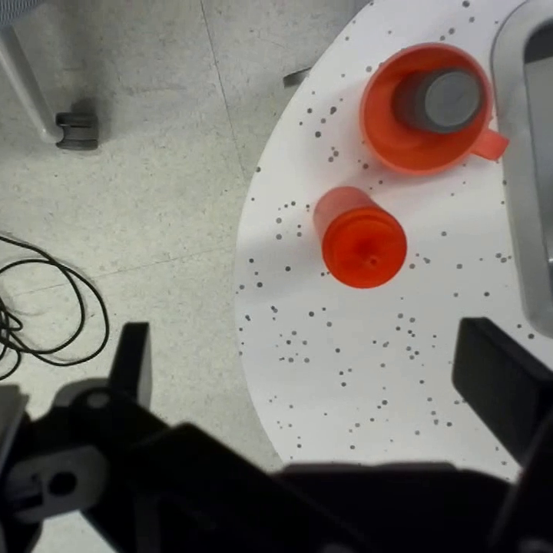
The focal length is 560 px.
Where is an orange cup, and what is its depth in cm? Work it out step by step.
Pixel: (420, 152)
Edges: (414, 46), (442, 170)
Size in the image = sqrt((442 - 414)**2 + (170 - 46)**2) = 127 px
Actual size ~ 5.7 cm
Distance = focal length * actual size / size in the image = 560 * 5.7 / 127 = 25.1 cm
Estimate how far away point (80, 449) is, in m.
0.111
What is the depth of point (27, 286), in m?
0.972
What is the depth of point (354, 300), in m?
0.328
